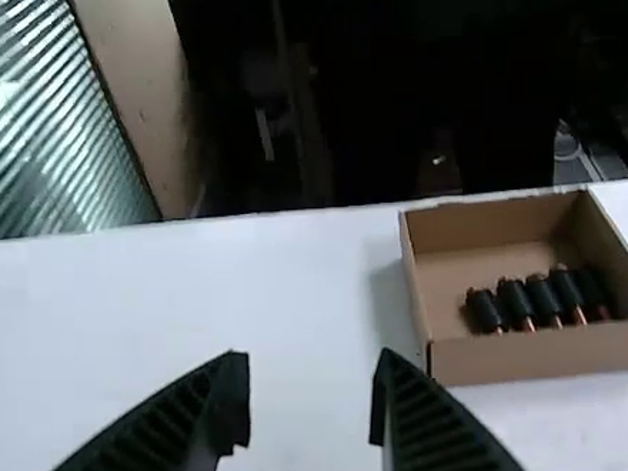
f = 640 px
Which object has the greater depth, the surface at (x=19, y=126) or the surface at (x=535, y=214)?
the surface at (x=19, y=126)
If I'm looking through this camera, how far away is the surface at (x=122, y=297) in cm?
roughly 52.6 cm
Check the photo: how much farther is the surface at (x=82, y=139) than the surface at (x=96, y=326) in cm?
roughly 54.3 cm
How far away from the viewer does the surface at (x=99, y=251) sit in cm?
roughly 57.6 cm
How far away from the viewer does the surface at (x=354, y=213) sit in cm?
roughly 57.5 cm
